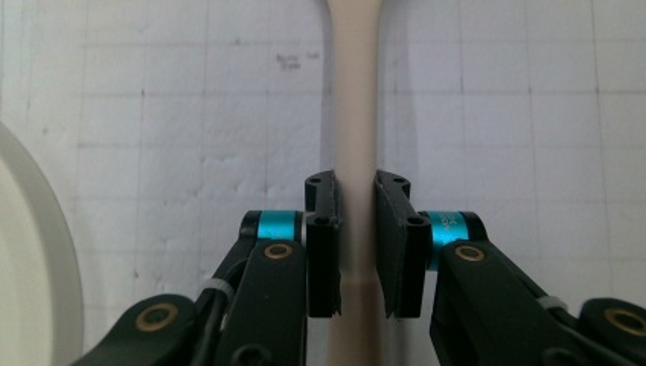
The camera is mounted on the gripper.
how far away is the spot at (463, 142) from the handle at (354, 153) Approximately 5.1 cm.
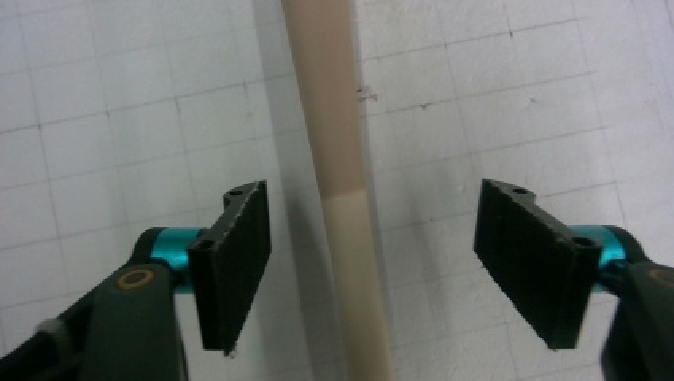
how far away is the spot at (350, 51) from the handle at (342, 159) Approximately 3.5 cm.
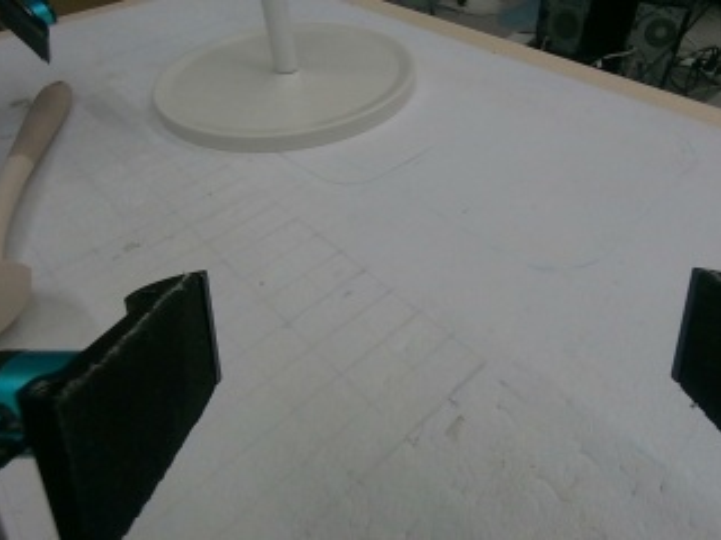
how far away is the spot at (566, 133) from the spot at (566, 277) Approximately 14.0 cm.
